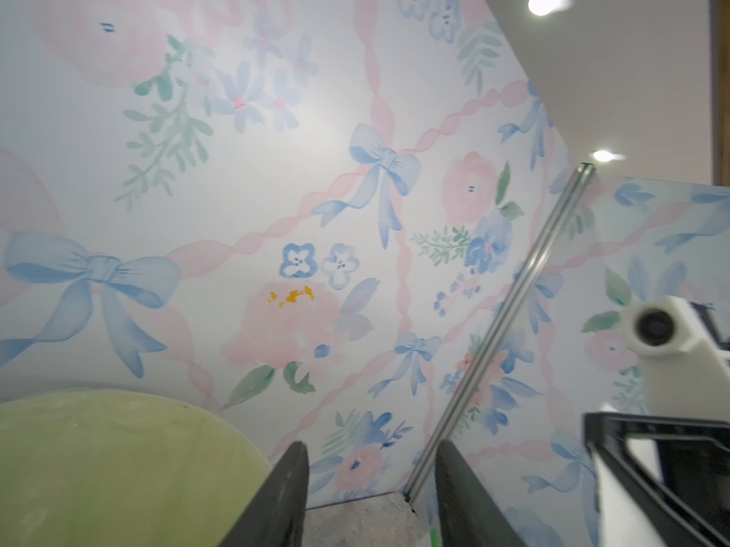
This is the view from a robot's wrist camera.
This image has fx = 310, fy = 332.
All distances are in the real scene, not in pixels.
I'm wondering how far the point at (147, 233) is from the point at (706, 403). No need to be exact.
50 cm

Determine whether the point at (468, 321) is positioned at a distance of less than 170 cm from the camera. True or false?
true

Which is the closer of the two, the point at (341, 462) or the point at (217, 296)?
the point at (217, 296)

